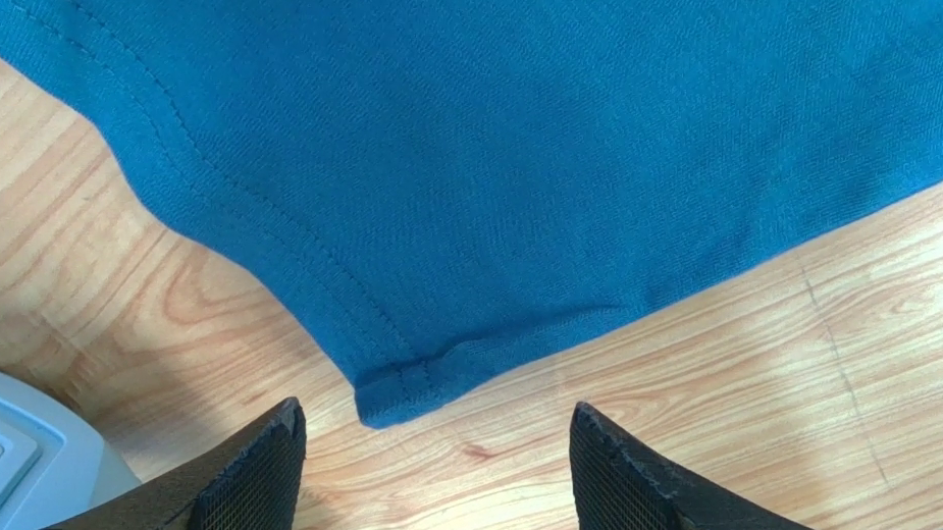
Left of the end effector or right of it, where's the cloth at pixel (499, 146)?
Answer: right
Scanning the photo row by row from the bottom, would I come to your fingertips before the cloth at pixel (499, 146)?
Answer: yes
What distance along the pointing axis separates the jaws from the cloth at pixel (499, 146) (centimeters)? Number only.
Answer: 2.5
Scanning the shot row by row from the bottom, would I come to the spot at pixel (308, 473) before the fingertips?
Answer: yes
